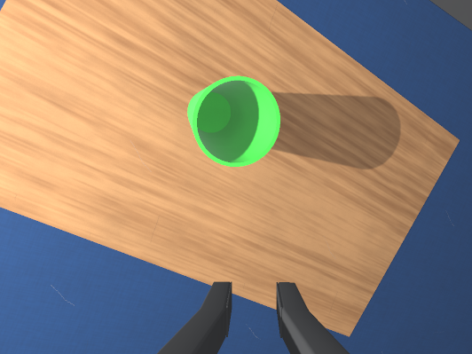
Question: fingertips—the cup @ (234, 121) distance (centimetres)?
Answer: 21.3 centimetres.

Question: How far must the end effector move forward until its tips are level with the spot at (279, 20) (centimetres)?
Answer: 20.7 centimetres.

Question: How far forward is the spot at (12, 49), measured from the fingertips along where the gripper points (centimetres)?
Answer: 13.8 centimetres.

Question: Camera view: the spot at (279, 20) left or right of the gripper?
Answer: Right.

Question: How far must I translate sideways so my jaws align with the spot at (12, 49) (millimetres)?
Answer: Left: 204 millimetres.

